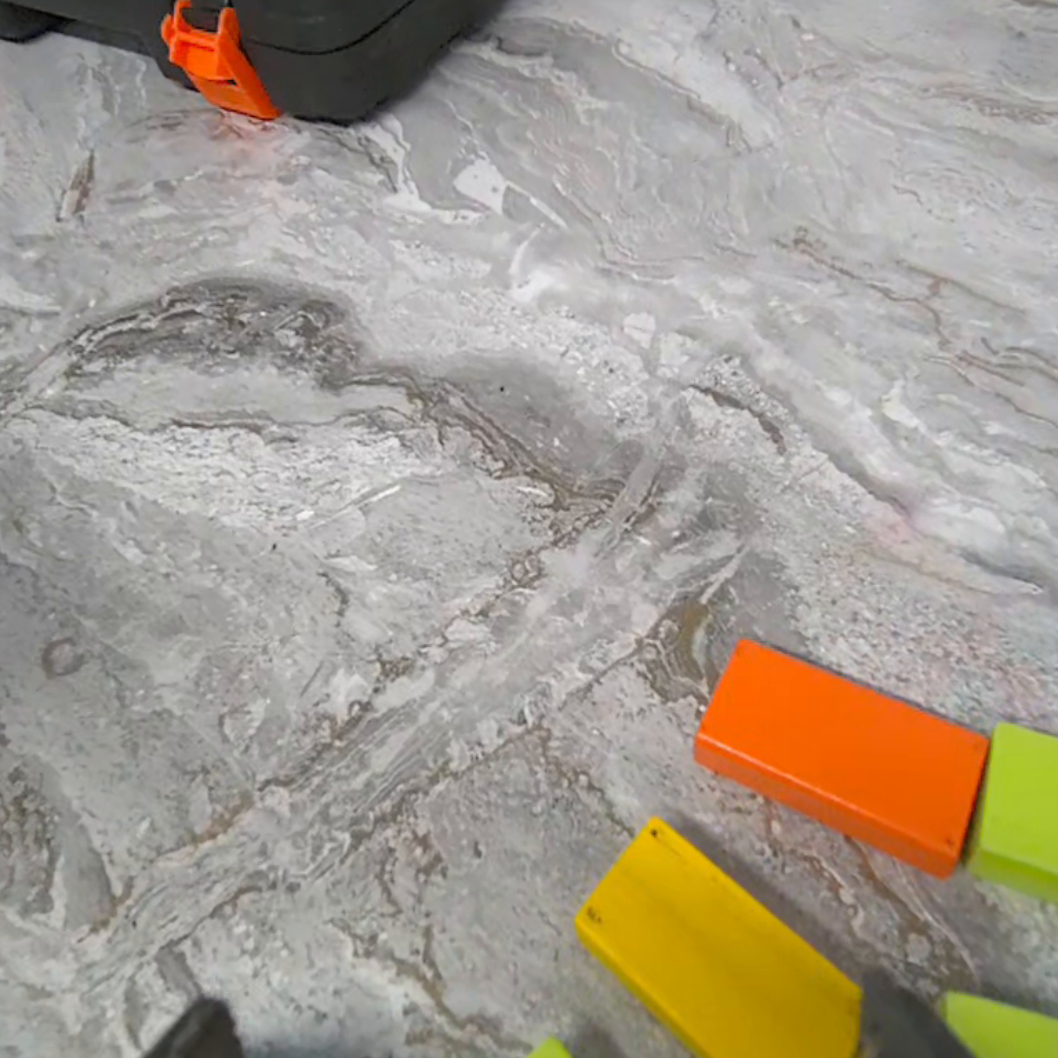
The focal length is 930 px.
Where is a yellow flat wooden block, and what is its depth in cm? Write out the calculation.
Location: (722, 981)
Endpoints: (683, 1041), (786, 926)
Apparent span = √((786 - 683)² + (1041 - 926)²) = 154 px
Actual span ≈ 3.0 cm
Depth = focal length × actual span / apparent span = 930 × 3.0 / 154 = 18.1 cm
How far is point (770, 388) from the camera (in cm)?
30.5
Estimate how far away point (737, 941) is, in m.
0.192
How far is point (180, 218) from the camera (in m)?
0.397
